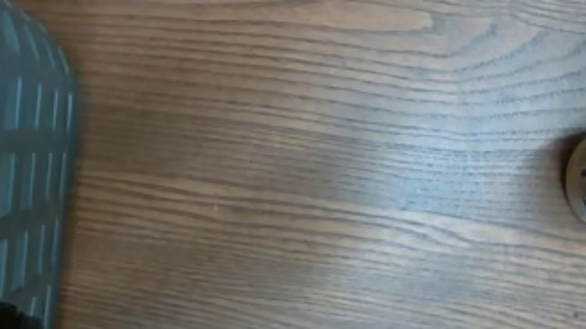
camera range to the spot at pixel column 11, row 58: 25 cm.
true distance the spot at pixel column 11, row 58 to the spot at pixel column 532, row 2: 29 cm.
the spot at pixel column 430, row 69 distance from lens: 35 cm.
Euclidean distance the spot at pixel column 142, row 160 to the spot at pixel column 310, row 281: 13 cm.
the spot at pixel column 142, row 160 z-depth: 37 cm.
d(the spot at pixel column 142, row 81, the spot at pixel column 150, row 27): 3 cm.
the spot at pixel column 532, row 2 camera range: 35 cm.
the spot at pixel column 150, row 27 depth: 36 cm.
